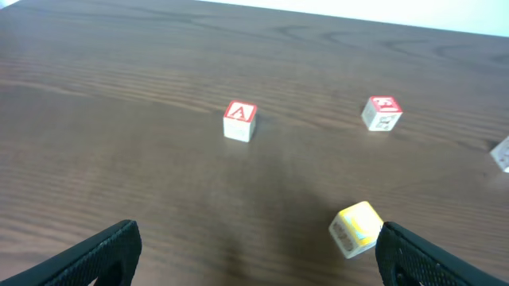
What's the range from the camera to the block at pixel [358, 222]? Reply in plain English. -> The block at pixel [358, 222] sits 0.202 metres from the camera.
